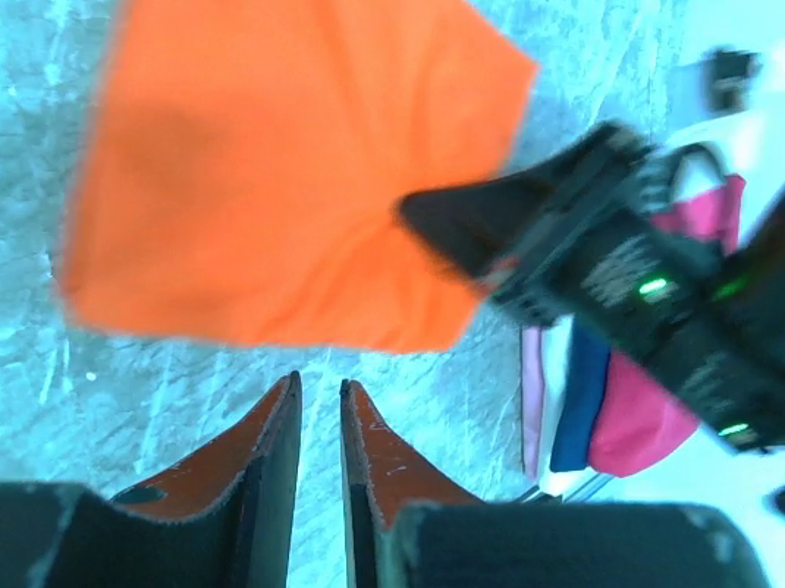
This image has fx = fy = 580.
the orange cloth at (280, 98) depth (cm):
28
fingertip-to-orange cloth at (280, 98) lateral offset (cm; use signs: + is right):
-3
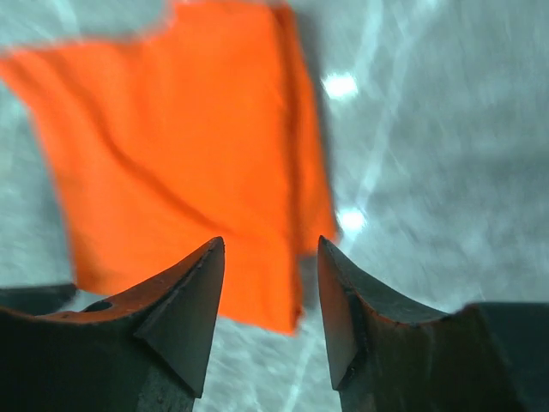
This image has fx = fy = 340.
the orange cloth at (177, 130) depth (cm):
22
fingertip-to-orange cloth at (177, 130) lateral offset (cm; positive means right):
-6
